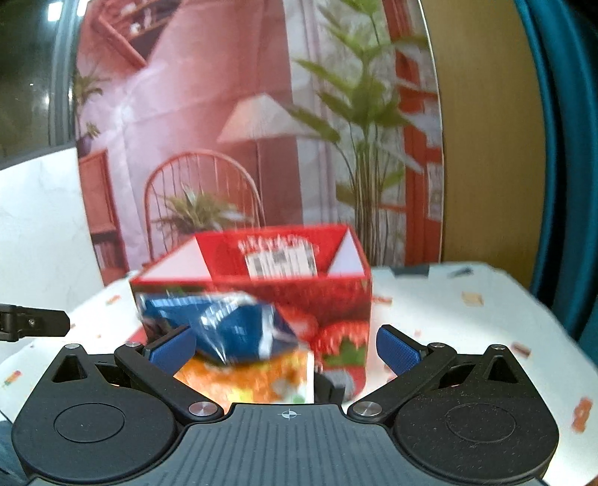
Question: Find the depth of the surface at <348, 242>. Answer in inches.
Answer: around 17.9 in

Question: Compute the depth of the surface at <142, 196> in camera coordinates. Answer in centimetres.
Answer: around 82.0 cm

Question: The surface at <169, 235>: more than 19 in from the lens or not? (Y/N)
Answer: Y

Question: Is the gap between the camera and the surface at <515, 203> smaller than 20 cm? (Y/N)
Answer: N

